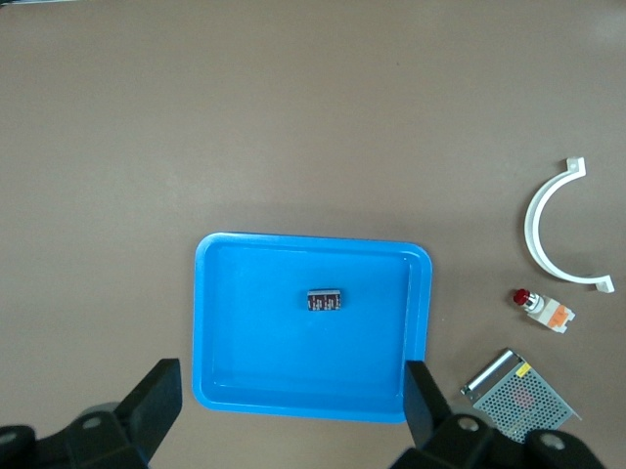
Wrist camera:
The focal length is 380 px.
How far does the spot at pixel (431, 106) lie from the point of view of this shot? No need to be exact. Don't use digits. five hundred forty millimetres
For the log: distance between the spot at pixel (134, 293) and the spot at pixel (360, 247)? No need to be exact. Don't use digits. three hundred forty-seven millimetres
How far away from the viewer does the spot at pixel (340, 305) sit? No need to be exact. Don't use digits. five hundred sixty-four millimetres
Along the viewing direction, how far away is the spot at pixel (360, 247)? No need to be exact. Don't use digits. five hundred thirty millimetres
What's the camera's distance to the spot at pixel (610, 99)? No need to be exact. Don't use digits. five hundred thirty-three millimetres
